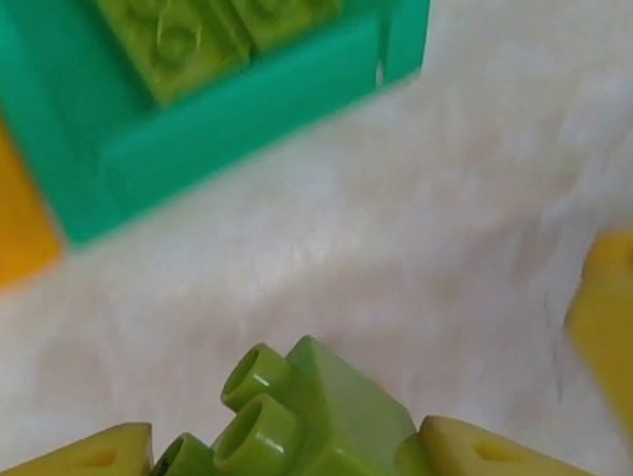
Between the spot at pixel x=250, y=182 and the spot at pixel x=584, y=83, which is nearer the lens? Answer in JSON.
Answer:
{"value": "spot at pixel x=250, y=182"}
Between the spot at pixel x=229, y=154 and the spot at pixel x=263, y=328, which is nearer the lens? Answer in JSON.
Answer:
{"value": "spot at pixel x=229, y=154"}
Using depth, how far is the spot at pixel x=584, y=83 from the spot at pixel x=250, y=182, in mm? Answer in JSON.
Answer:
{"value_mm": 144}
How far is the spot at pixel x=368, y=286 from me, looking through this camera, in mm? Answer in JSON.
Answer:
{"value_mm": 241}
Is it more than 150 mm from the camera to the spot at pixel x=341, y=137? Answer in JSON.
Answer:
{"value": true}
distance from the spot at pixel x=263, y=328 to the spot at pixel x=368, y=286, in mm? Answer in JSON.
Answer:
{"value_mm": 40}
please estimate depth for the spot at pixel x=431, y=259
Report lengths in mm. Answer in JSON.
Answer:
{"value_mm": 250}
